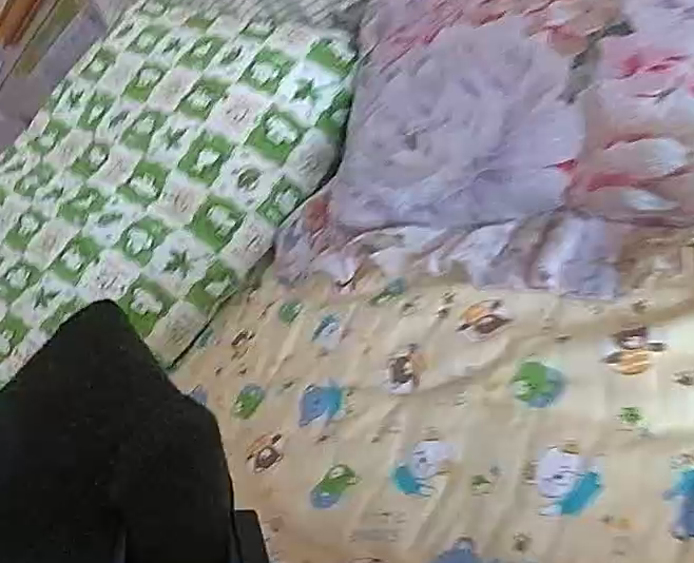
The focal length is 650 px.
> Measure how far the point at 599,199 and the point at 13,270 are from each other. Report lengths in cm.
It comes to 47.6 centimetres.
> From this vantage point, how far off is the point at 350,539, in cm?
28.7 centimetres from the camera.
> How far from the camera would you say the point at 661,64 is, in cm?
29.2 centimetres or so.
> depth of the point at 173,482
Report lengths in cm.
I'd say 10.5 centimetres.
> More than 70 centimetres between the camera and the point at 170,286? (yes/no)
No.
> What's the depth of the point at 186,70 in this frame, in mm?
Its depth is about 573 millimetres.
